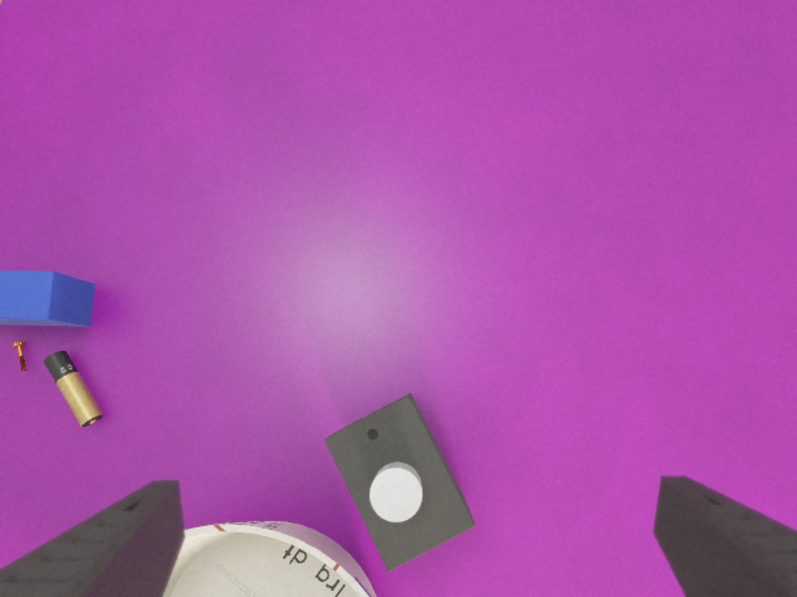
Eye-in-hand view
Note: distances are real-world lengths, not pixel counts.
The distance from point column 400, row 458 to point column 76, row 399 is 217 mm.
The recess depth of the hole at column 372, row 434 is 4 mm.
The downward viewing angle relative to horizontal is 82°.
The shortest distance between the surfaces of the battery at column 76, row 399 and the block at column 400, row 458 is 154 mm.
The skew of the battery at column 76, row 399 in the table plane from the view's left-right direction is 56°.
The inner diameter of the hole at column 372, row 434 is 6 mm.
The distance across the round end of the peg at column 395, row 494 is 24 mm.
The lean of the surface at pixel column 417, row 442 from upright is 90°.
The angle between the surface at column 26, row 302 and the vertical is 90°.
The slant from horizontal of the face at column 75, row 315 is 90°.
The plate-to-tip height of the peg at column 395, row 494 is 21 mm.
